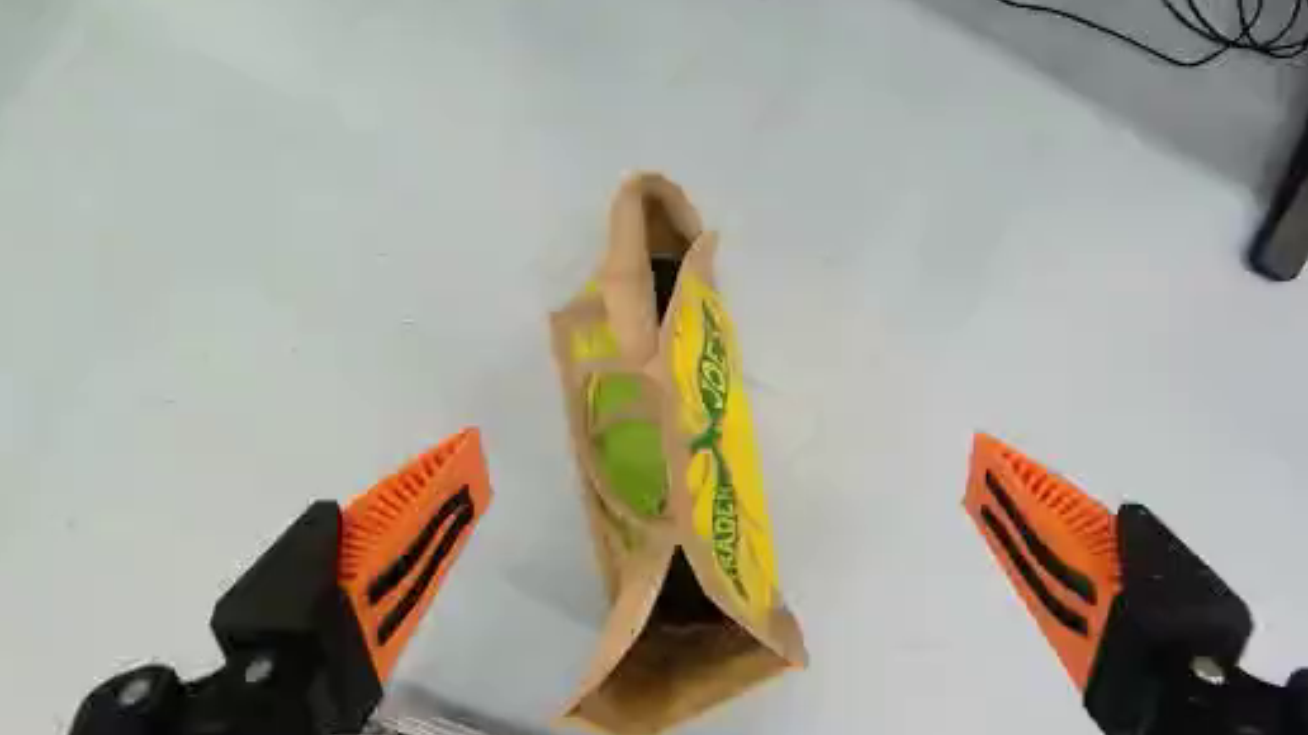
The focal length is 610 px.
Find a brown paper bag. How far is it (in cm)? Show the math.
Position in the image: (688, 467)
Opposite edges: (666, 177), (686, 719)
Size in the image = √((686 - 666)² + (719 - 177)²) = 542 px
True size ≈ 45.0 cm
Distance = focal length × true size / size in the image = 610 × 45.0 / 542 = 50.6 cm
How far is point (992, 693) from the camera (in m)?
0.809
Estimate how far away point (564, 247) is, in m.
0.815
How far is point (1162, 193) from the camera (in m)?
0.887
